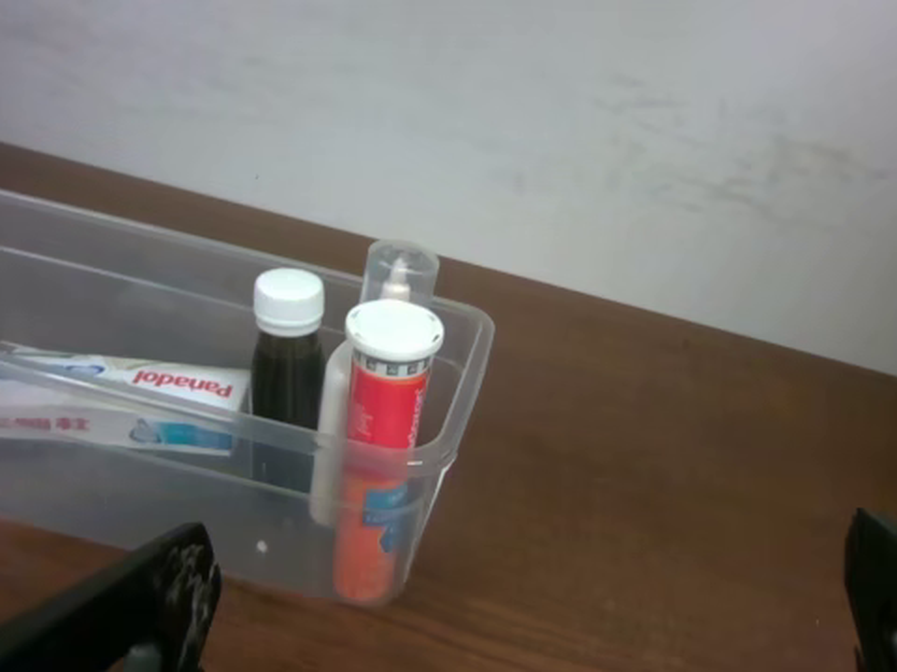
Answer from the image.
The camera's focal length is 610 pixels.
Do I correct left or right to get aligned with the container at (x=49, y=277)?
left

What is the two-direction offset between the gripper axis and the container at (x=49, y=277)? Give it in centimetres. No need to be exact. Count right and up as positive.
[-26, -4]

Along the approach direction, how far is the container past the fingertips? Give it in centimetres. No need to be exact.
25

